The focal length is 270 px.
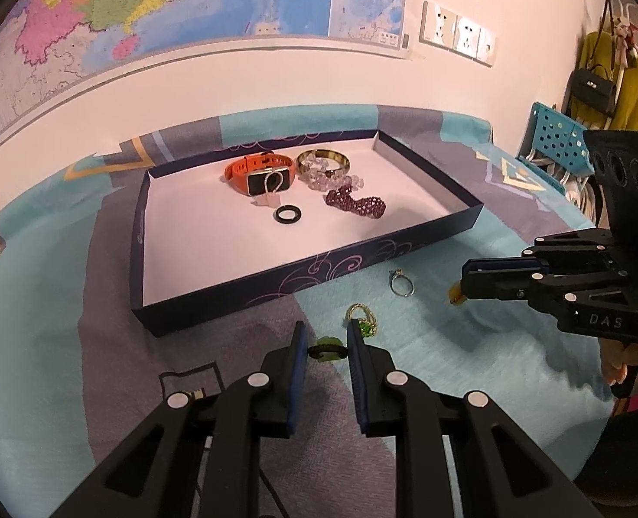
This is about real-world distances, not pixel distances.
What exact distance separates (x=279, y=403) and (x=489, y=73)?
723mm

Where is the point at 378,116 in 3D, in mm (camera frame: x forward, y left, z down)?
(392, -98, -239)

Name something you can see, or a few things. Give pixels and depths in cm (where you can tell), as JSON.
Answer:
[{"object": "gold bangle", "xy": [323, 161]}, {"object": "green stone", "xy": [363, 324]}, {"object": "dark band", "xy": [326, 347]}, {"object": "shallow navy tray", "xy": [367, 258], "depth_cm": 18.6}, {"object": "silver ring", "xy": [402, 282]}, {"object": "orange watch", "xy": [261, 178], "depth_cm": 23.6}]

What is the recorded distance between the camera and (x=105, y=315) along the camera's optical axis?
0.145 meters

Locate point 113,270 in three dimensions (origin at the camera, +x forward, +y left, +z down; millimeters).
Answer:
(173, 171, 9)

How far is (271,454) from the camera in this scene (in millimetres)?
106

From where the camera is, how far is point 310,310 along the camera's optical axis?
0.169 metres

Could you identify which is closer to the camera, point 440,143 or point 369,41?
point 369,41

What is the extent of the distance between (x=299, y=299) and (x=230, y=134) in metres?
0.263

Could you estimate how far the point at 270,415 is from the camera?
6.7 cm

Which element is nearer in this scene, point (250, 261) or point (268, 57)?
point (250, 261)

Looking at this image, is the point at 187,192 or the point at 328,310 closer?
the point at 328,310

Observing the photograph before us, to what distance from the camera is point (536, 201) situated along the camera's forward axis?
0.308 meters

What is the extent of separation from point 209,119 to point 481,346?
385 millimetres

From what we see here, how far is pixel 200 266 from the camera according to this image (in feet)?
0.603

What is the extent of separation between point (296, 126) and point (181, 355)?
33.0cm

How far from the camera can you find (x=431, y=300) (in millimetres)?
179

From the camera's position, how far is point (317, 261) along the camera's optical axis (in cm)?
16.2
